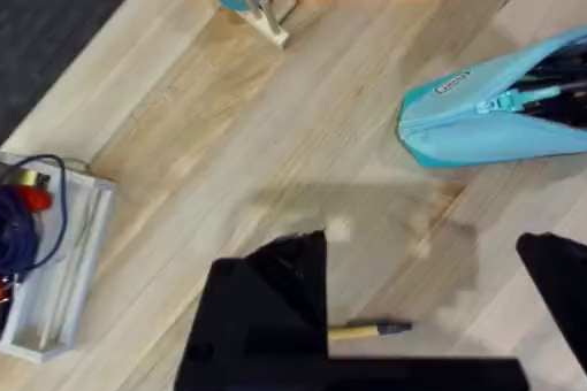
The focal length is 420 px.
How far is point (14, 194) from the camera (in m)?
0.389
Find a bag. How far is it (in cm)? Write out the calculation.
Position in the image: (475, 121)
Opposite edges: (530, 47), (548, 154)
Size in pixels = sqrt((548 - 530)^2 + (154 - 47)^2) = 109 px
True size: about 9.3 cm
Distance = focal length * true size / size in pixels = 420 * 9.3 / 109 = 35.8 cm
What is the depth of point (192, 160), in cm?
44.0
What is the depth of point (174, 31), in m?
0.447
